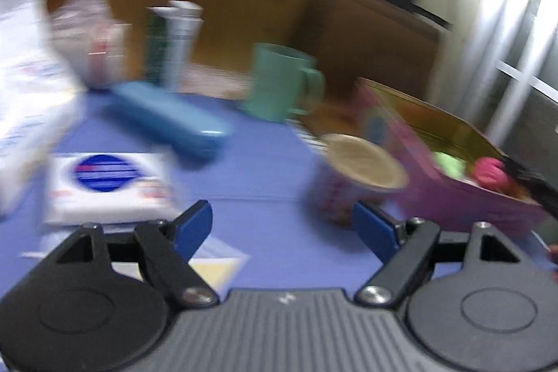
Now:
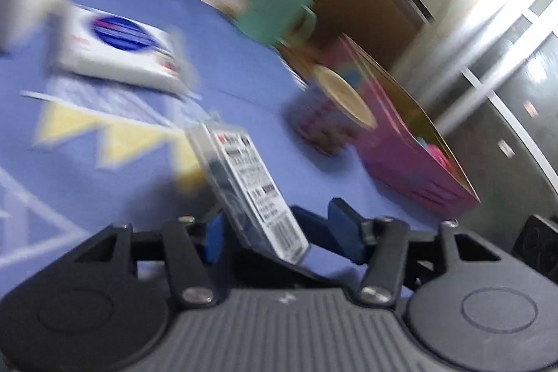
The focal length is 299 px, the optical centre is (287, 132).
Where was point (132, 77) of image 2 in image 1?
[115, 220]
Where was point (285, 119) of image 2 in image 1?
[304, 205]
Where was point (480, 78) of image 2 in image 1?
[517, 66]
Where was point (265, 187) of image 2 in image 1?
hidden
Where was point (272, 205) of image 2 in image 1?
hidden
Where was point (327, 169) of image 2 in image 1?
[359, 248]
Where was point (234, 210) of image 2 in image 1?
hidden
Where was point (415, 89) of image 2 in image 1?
[458, 104]
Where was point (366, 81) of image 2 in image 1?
[392, 127]
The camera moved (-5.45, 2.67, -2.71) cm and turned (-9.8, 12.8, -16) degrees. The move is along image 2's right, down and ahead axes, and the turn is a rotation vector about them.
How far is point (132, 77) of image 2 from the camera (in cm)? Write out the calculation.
In image 1: (115, 220)
Lens distortion: too large to triangulate
Depth: about 16.3 cm
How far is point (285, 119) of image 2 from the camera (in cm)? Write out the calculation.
In image 1: (304, 205)
Lens distortion: small
Corrected for the turn = (304, 205) rotated by (9.8, -12.8, 16) degrees = (224, 146)
Shift in x = 224 - 285 = -61 px
Pixels from centre = 224 - 287 = -63 px
Depth = (focal length * move right - pixels from centre * move ahead) / shift = (299 * (-5.45) - (-63) * (-2.71)) / (-61) = (-1629.55 - 170.73) / (-61) = -1800.28 / (-61) = 29.5 cm
